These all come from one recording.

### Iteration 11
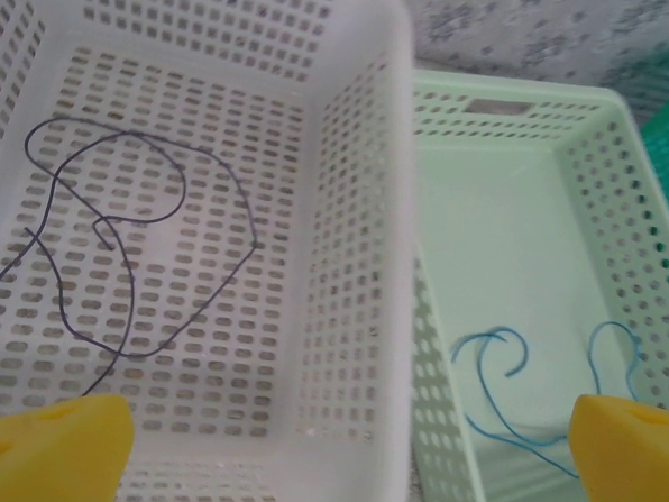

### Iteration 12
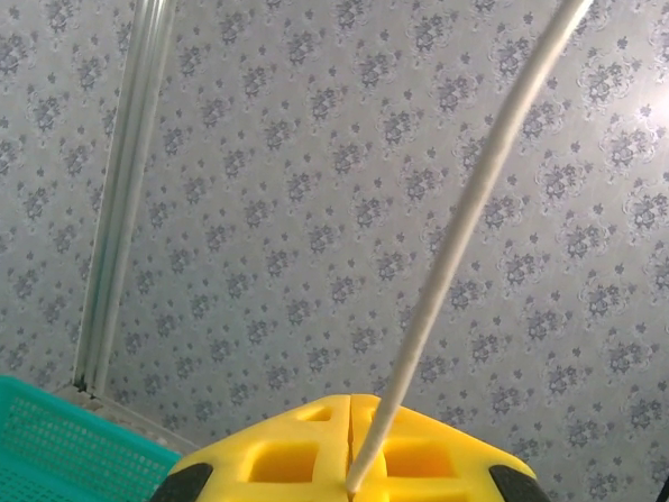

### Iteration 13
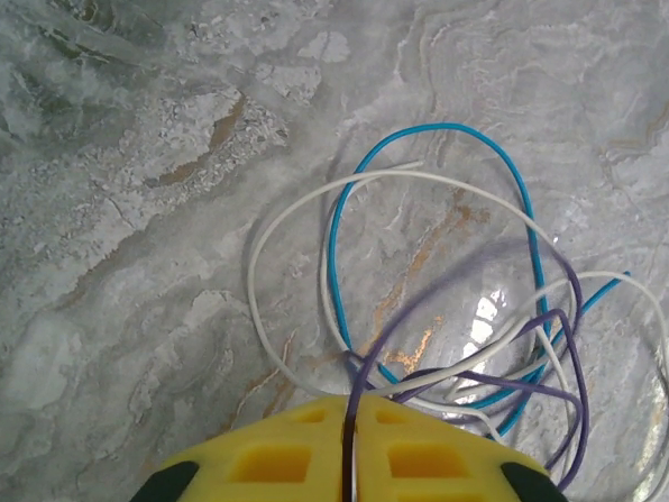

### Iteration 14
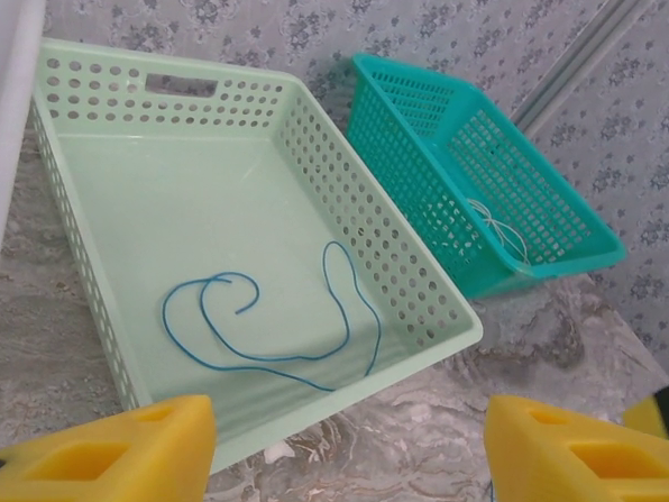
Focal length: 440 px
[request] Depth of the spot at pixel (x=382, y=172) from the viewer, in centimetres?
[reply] 53.7
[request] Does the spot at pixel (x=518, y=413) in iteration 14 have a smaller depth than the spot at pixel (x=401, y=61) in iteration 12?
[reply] yes
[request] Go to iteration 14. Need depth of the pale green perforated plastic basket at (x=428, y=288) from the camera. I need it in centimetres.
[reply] 37.7
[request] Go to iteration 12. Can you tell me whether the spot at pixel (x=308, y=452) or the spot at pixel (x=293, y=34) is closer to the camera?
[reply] spot at pixel (x=308, y=452)
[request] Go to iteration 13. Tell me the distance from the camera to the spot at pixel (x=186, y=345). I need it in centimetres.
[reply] 12.2
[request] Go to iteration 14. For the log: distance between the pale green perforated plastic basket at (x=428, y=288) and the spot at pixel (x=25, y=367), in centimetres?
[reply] 29.1
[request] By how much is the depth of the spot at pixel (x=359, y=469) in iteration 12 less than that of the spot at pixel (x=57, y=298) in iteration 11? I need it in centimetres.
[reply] 20.3
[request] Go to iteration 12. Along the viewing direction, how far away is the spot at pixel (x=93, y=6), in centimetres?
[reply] 60.8
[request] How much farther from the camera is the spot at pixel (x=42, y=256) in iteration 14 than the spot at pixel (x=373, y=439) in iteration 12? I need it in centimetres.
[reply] 25.0
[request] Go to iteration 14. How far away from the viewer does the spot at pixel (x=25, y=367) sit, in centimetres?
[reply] 26.3
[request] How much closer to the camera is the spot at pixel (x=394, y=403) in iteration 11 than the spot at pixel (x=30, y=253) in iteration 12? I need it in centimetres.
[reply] 45.2
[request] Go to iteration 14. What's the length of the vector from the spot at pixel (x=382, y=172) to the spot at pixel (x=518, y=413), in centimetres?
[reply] 47.5
